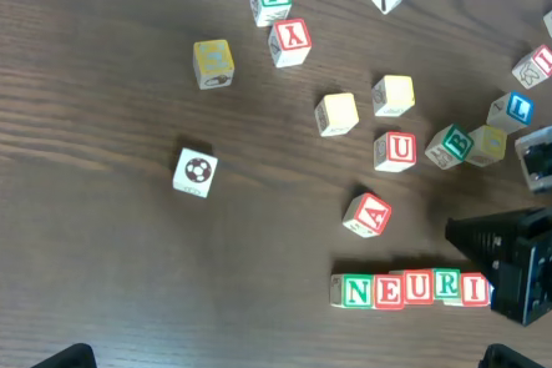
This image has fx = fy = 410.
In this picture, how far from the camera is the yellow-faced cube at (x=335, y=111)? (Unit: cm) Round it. ~38 centimetres
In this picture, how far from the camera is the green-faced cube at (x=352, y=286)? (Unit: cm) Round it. ~36 centimetres
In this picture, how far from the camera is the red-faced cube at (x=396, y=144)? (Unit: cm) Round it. ~39 centimetres
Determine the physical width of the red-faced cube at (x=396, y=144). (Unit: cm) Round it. ~4 centimetres
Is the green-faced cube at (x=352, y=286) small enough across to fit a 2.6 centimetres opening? no
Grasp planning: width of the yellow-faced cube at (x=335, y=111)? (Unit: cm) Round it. ~4 centimetres
